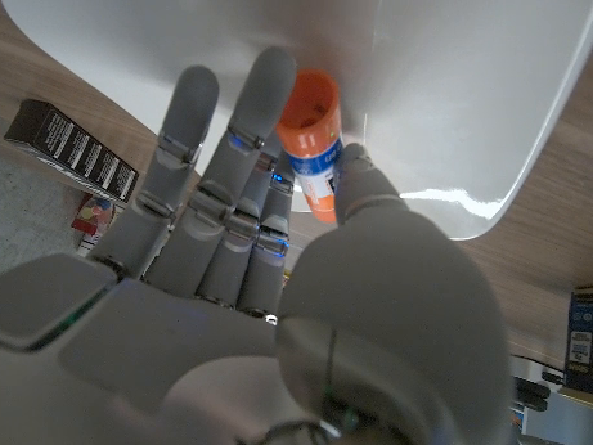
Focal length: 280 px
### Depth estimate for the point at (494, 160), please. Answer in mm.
133 mm

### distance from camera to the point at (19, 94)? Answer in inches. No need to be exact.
10 in

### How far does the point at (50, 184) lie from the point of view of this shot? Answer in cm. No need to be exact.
77 cm

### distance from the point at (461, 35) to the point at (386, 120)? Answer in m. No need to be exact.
0.04 m

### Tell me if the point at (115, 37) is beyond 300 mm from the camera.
nope

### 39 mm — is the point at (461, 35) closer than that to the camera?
nope

